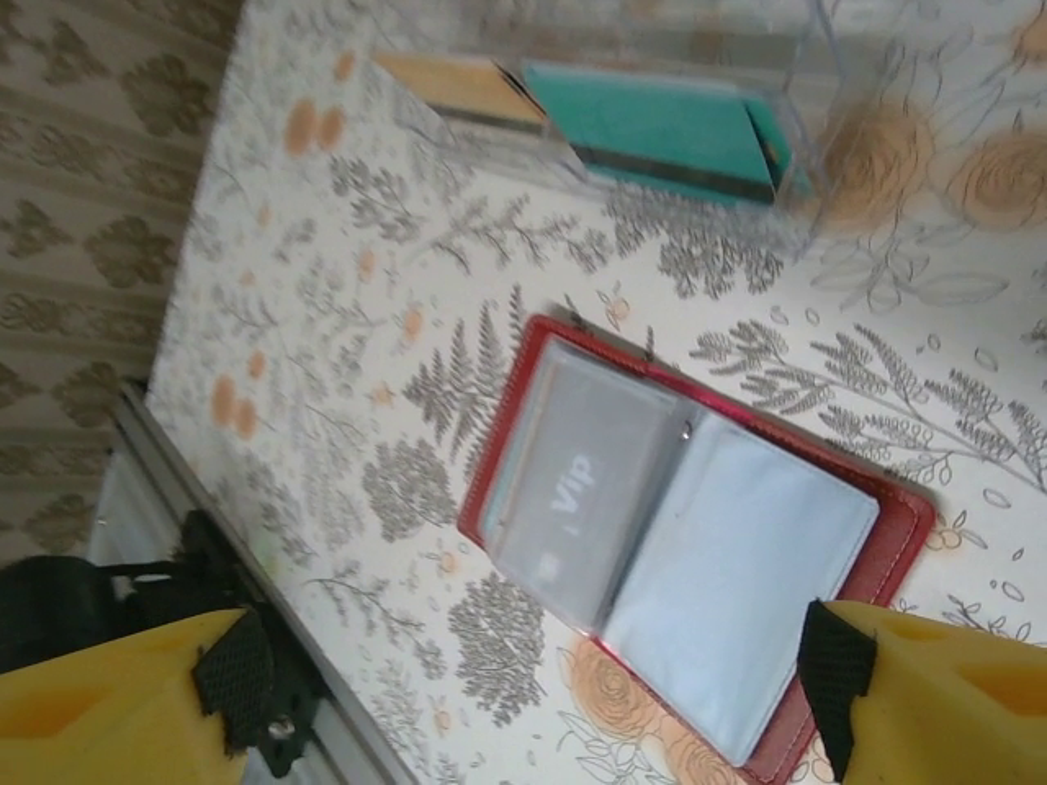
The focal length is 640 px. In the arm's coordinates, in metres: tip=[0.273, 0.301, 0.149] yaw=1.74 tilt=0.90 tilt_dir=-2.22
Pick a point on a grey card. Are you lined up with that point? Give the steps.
Grey card: at (573, 493)
Where the gripper would land if lowered straight down: (810, 563)
Error right in the image ≈ -0.084 m
Error up in the image ≈ 0.023 m
Image right, in the arm's axes = (cos(yaw), sin(yaw)) = (cos(1.74), sin(1.74)) = (-0.168, 0.986)
Image up, in the arm's axes = (-sin(yaw), cos(yaw)) = (-0.986, -0.168)
Move = error right × image right + error up × image up = -0.084 × (-0.168, 0.986) + 0.023 × (-0.986, -0.168) = (-0.009, -0.087) m
Target = tip + move = (0.273, 0.301) + (-0.009, -0.087) = (0.264, 0.214) m
Length of the move = √((-0.009)² + (-0.087)²) = 0.087 m
Lined up (within 0.02 m)? 0.087 ≥ 0.02, so no
